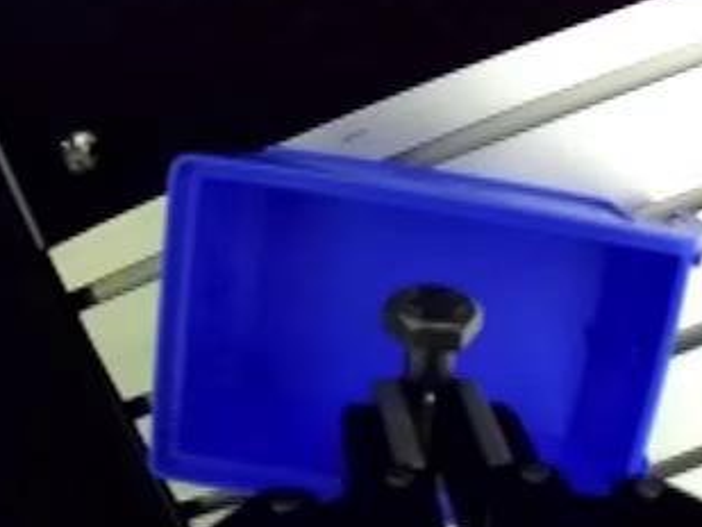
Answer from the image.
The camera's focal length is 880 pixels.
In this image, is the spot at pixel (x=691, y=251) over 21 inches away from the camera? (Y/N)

N.

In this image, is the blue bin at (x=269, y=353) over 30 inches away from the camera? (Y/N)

N.

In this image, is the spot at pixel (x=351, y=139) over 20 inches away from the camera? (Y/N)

N.

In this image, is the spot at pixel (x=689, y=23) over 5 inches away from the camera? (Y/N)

Y.

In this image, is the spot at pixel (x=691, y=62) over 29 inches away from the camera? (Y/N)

N.

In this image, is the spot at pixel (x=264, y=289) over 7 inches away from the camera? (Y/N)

Y.

